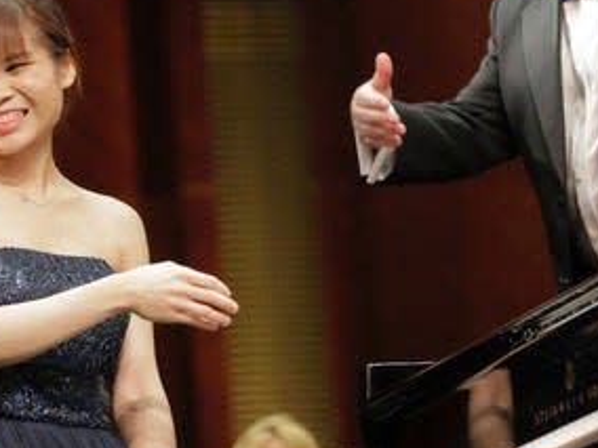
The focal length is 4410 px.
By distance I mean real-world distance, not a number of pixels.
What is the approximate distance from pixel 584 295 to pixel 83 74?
682 centimetres

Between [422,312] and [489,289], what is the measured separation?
0.77 feet

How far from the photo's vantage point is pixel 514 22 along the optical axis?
25.1 ft

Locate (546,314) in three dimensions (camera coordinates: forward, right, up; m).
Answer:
(5.53, 0.31, -0.11)

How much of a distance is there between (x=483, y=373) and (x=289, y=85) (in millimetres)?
6661

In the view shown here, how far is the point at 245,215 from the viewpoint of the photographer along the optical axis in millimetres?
12305

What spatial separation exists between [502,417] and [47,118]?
795 mm

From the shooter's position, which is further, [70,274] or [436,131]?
[436,131]

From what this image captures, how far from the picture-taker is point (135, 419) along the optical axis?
5943 millimetres

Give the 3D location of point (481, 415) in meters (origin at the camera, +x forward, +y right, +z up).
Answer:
(5.73, 0.24, -0.25)

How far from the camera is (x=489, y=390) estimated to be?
5708 mm

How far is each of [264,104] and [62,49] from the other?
249 inches

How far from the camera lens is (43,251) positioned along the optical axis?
19.2 ft

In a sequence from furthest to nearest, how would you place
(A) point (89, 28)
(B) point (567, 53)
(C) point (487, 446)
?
(A) point (89, 28) → (B) point (567, 53) → (C) point (487, 446)

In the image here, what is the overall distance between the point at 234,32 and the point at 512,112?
492cm

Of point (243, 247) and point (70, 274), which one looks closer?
point (70, 274)

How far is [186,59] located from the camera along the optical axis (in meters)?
12.3

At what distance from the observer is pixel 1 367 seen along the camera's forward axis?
5.67 m

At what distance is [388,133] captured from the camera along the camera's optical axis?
6.93 metres

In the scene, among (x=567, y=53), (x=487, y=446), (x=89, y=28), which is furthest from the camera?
(x=89, y=28)

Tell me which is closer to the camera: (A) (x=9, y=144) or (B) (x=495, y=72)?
(A) (x=9, y=144)

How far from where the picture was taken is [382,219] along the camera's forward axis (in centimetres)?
1250

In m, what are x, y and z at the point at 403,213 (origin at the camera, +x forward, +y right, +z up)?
(12.55, 0.30, 0.03)
